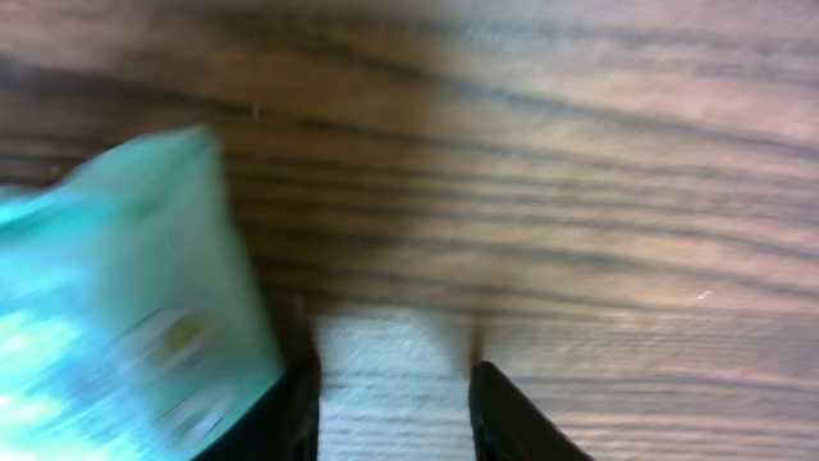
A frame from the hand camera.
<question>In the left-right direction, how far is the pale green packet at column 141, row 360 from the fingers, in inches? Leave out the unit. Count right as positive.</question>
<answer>-2.0</answer>
